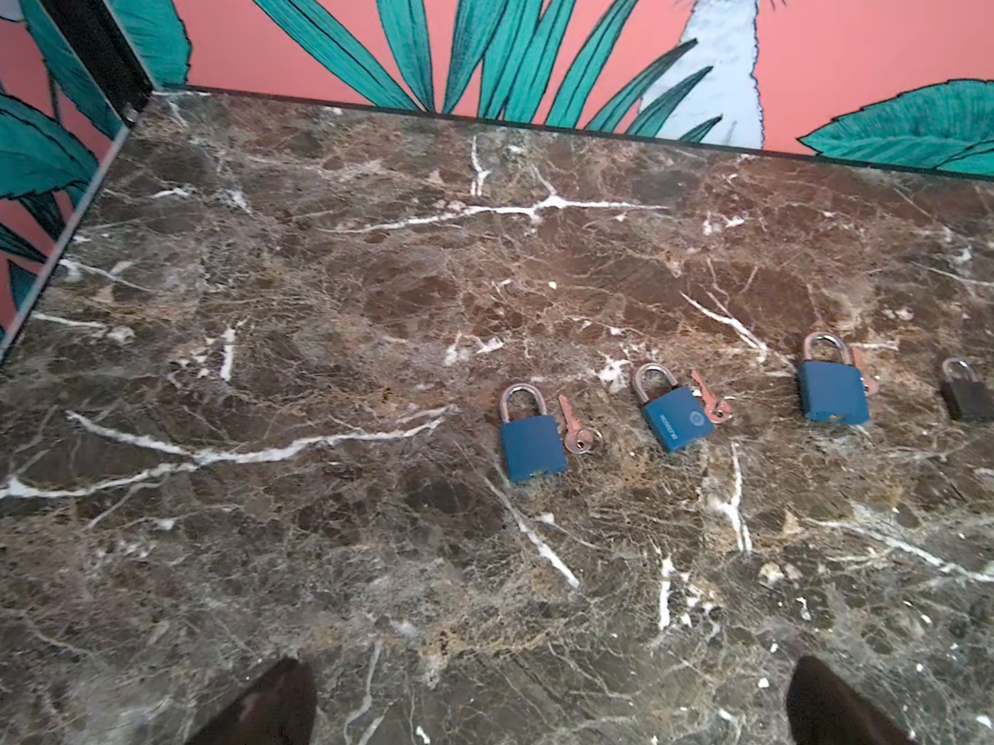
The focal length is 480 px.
I need the width of the larger blue open-shackle padlock at pixel (829, 382). (Unit: centimeters) Answer: Approximately 4.9 centimeters.
how far is the larger blue open-shackle padlock at pixel (829, 382) from the dark padlock at pixel (971, 406) in real life
(Unit: centimeters) Answer: Approximately 11.8 centimeters.
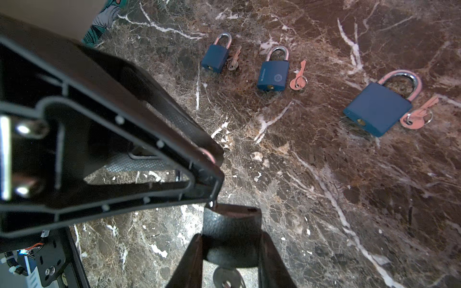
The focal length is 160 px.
how far is the shackle at pixel (416, 83) from the key at pixel (233, 65) in real life
(Unit: centimeters) Answer: Approximately 21.9 centimeters.
